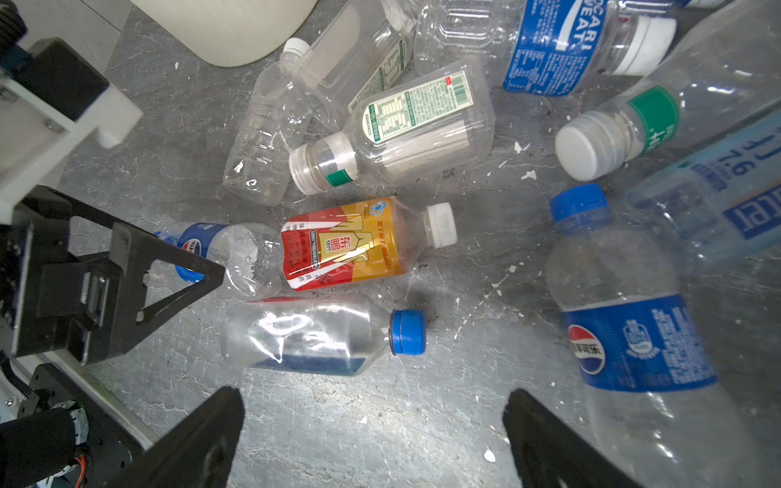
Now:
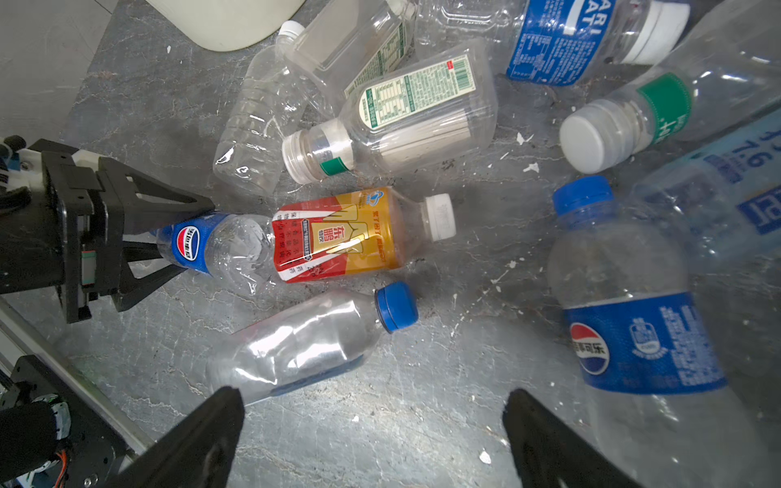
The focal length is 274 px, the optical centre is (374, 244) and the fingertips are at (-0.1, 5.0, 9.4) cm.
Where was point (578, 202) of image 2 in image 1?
[574, 209]
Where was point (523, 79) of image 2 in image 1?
[519, 90]
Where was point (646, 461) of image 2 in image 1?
[643, 457]
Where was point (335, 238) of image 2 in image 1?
[342, 247]
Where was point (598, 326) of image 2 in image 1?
[594, 328]
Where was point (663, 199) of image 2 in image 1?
[654, 206]
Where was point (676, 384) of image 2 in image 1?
[668, 382]
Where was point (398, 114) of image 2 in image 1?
[400, 128]
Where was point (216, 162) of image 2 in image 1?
[226, 176]
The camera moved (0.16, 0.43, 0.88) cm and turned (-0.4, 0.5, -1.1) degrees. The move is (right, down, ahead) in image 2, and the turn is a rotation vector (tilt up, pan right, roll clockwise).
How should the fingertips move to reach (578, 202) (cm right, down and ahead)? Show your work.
In image 1: (574, 209)
Lens distortion: small
Without the rotation = (574, 209) rotated by (0.4, -0.5, 1.1) degrees = (571, 211)
Disparity in y = 211 − 202 = 9 px, too small to triangulate
Depth ≈ 16.8 cm
Right of the camera ≈ 12.6 cm
Down from the camera ≈ -2.4 cm
Offset = (right, down, depth) − fingertips = (12.6, -2.4, 16.8) − (-0.1, 5.0, 9.4) = (12.7, -7.4, 7.4) cm
Would the fingertips close on that exact spot? no
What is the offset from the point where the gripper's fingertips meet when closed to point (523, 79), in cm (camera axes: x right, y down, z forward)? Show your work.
In image 1: (519, 90)
Lens distortion: small
Without the rotation = (519, 90) rotated by (0.4, -0.5, 1.1) degrees = (519, 91)
Disparity in y = 91 − 79 = 12 px
Pixels from centre = 91 − 244 = -153 px
Depth = (focal length × move down − pixels from centre × move ahead) / disparity = (274 × 0.43 − (-153) × 0.88) / 12 = (117.82 − (-134.64)) / 12 = 252.46 / 12 = 21.0 cm
Right of the camera ≈ 11.5 cm
Down from the camera ≈ -11.9 cm
Offset = (right, down, depth) − fingertips = (11.5, -11.9, 21.0) − (-0.1, 5.0, 9.4) = (11.6, -16.9, 11.6) cm
Would the fingertips close on that exact spot? no
